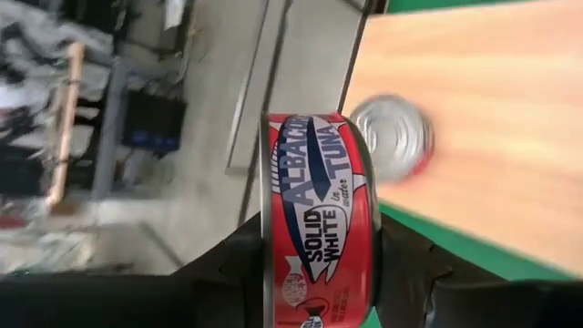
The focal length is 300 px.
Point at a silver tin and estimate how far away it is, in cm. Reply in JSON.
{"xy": [392, 137], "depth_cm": 25.9}
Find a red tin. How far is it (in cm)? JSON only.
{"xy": [319, 219], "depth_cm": 8.3}
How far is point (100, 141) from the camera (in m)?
2.443
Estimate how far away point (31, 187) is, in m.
2.495
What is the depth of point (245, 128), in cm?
200.9
